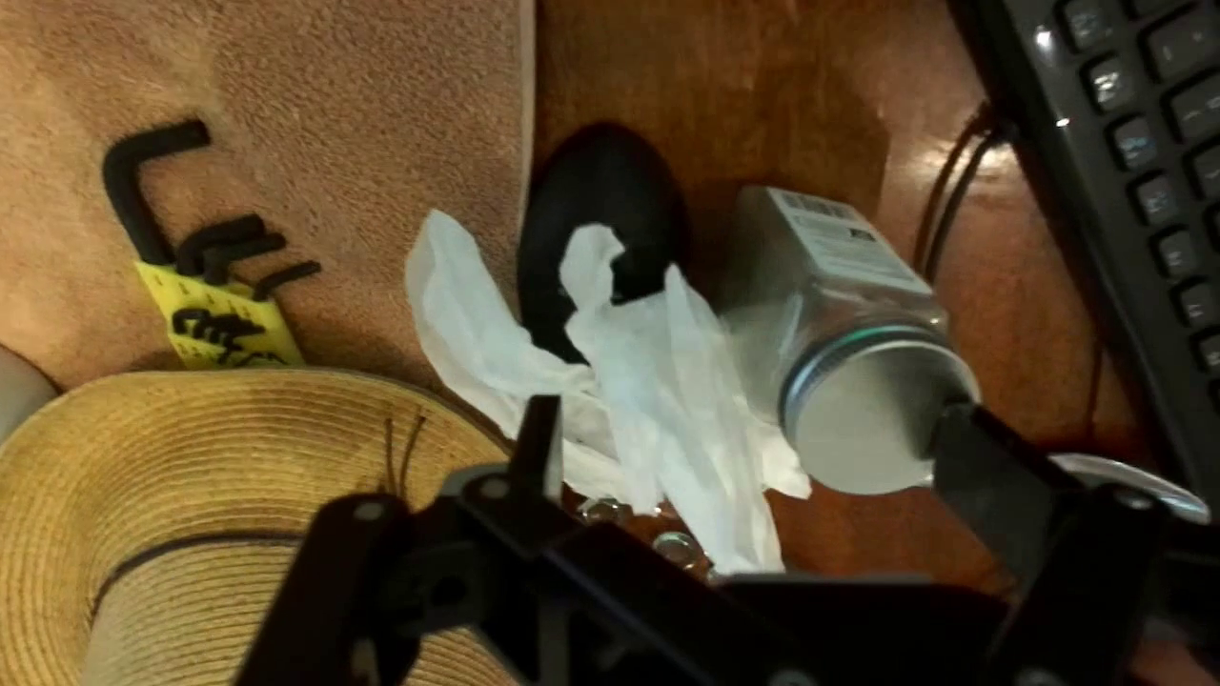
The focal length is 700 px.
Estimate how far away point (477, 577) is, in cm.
11.5
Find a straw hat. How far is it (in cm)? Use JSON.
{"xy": [201, 458], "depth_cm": 28.6}
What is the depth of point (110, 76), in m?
0.26
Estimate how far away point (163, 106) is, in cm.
26.1
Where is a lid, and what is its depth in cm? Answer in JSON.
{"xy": [874, 382], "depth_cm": 15.3}
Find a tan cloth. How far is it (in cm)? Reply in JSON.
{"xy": [362, 96], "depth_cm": 24.6}
